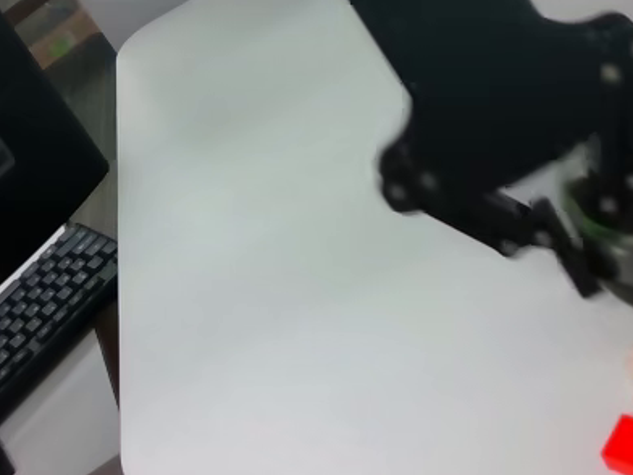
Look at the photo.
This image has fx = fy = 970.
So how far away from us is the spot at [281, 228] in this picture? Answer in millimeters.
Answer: 475
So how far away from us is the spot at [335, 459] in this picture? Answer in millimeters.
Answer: 371
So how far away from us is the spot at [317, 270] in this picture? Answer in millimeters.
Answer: 443
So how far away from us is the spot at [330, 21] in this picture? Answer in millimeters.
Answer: 582
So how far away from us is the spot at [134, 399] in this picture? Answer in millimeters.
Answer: 446
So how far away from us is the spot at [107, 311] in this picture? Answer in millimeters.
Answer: 835
